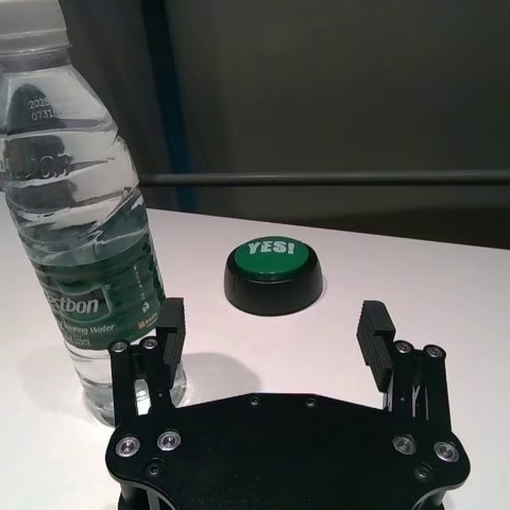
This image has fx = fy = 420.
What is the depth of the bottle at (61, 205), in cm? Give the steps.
Actual size: about 6.0 cm
Opposite edges: (15, 223), (137, 178)
Apparent size = sqrt((137 - 15)^2 + (223 - 178)^2) = 130 px
Depth = focal length * actual size / apparent size = 420 * 6.0 / 130 = 19.4 cm
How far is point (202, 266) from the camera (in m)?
0.42
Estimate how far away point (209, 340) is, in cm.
32.5
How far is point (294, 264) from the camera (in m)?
0.34
